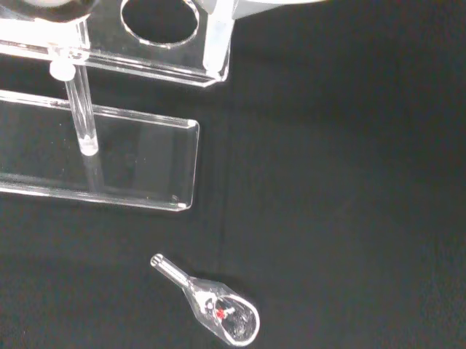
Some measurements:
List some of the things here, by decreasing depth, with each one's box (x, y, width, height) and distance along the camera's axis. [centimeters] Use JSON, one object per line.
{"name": "clear acrylic stand", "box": [0, 0, 234, 211], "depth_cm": 42.2}
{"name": "clear glass tube", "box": [65, 65, 33, 91], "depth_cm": 33.1}

